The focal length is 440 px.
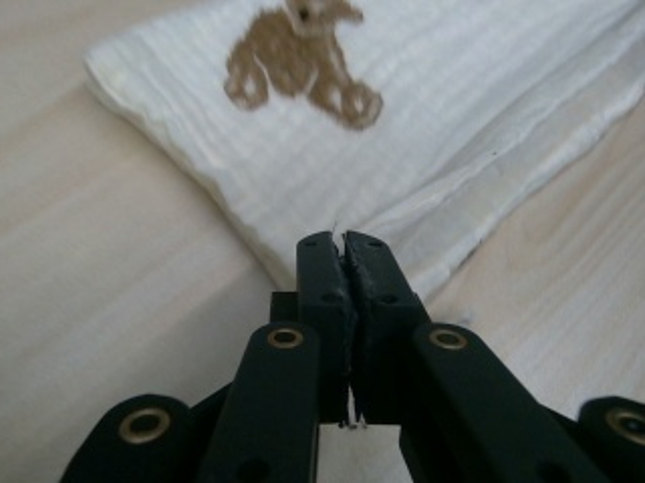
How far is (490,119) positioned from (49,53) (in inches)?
6.89

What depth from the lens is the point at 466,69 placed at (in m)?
0.19

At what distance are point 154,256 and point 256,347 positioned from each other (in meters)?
0.08

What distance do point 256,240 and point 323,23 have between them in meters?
0.11

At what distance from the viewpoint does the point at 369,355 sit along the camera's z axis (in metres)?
0.08

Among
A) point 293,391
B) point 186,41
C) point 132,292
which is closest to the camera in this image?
point 293,391

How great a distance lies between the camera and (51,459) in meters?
0.11

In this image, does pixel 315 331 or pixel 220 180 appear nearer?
pixel 315 331

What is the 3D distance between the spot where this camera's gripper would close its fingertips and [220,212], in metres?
0.05

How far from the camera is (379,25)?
0.19 meters

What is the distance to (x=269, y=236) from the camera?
0.13m

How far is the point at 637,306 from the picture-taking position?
6.09 inches

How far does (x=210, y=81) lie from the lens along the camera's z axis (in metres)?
0.17

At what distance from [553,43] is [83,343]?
8.92 inches

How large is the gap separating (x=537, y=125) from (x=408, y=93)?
0.172ft

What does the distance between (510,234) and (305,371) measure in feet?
0.39

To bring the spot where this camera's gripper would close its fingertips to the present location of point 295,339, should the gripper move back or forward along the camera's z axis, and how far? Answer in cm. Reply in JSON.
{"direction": "back", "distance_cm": 4.0}

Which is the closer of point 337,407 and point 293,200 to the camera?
point 337,407

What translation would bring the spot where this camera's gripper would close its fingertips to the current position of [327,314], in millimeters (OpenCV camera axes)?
(-3, 6, -35)

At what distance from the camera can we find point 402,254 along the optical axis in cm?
13.6

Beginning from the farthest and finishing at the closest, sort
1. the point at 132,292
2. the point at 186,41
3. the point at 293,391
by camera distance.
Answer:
the point at 186,41 → the point at 132,292 → the point at 293,391

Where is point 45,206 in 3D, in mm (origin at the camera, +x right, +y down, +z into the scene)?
(-90, -11, 137)

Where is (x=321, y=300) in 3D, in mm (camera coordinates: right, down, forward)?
(0, 11, 80)

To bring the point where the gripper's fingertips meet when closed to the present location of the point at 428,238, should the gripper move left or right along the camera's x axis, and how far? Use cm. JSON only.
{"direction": "right", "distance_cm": 3.0}

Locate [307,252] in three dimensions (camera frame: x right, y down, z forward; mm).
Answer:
(-4, 3, 99)

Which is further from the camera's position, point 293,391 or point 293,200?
point 293,200

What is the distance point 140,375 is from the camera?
0.12 metres
